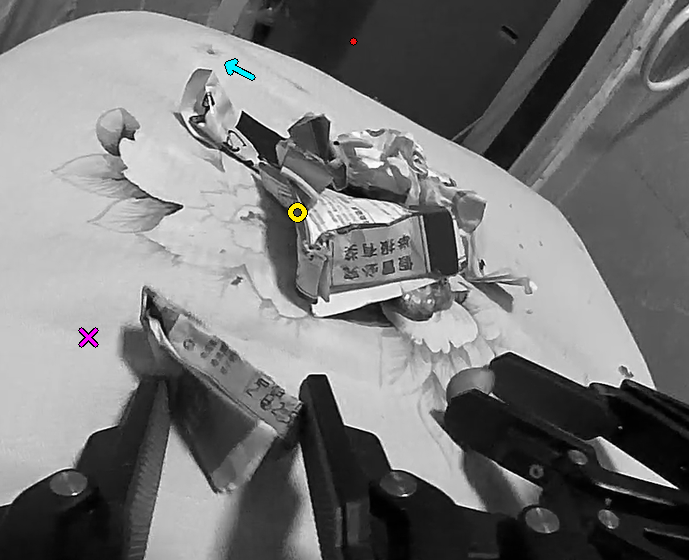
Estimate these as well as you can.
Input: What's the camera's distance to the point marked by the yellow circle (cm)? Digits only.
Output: 17.6
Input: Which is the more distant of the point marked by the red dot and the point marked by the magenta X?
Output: point marked by the red dot
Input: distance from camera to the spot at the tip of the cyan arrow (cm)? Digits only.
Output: 26.9
